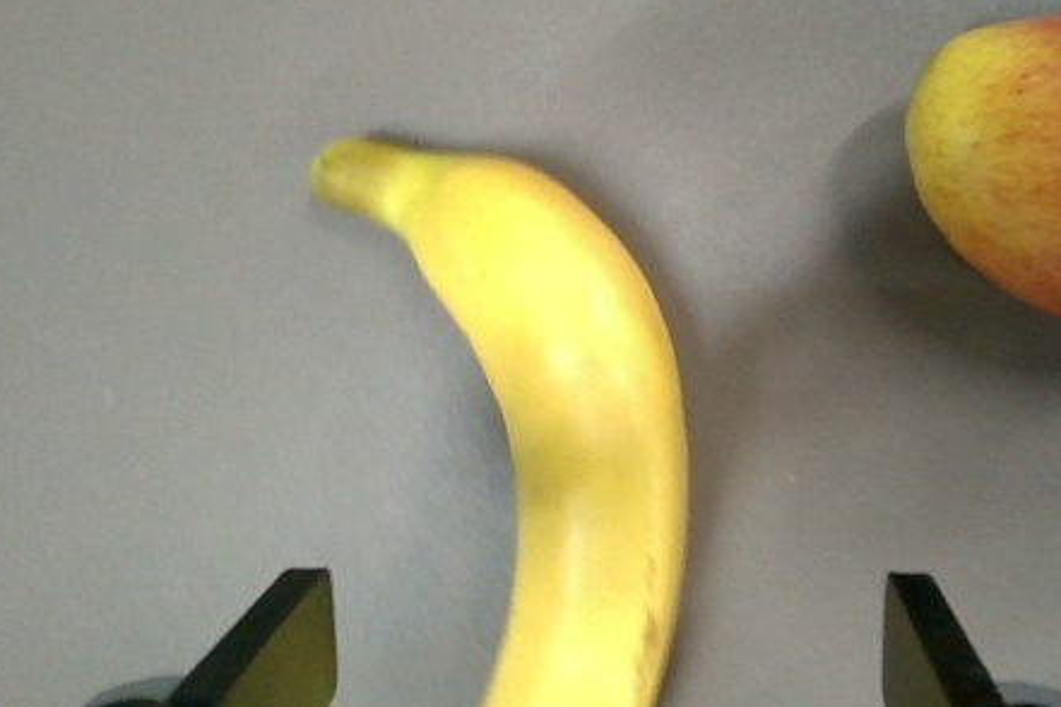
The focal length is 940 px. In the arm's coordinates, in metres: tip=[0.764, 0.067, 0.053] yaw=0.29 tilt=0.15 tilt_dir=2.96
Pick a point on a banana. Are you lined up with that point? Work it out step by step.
Banana: pixel (583, 455)
Where the gripper would land: (628, 582)
Offset right in the image ≈ -0.008 m
Offset up in the image ≈ 0.025 m
Image right, in the arm's axes = (cos(yaw), sin(yaw)) = (cos(0.29), sin(0.29)) = (0.958, 0.286)
Image up, in the arm's axes = (-sin(yaw), cos(yaw)) = (-0.286, 0.958)
Move = offset right · image right + offset up · image up = -0.008 · (0.958, 0.286) + 0.025 · (-0.286, 0.958) = (-0.015, 0.022) m
New position = tip + move = (0.764, 0.067) + (-0.015, 0.022) = (0.749, 0.089) m
Length of the move = √((-0.015)² + 0.022²) = 0.027 m
Lined up (within 0.02 m)? 0.027 ≥ 0.02, so no
